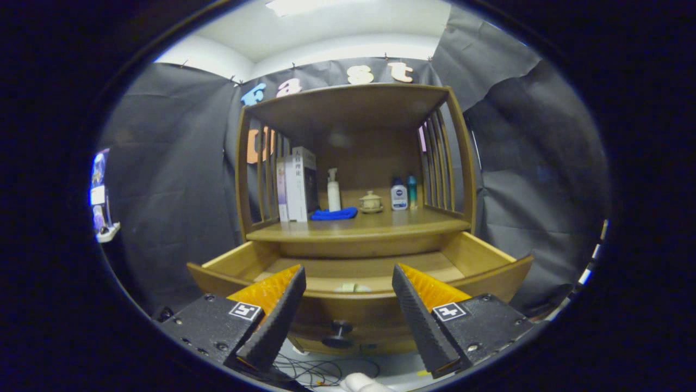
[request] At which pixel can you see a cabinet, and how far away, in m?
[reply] (353, 163), 0.666 m
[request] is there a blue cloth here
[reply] yes
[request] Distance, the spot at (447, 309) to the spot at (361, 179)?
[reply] 0.624 m
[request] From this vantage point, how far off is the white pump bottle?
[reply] 0.630 m
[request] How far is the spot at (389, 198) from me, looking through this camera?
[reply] 0.665 m
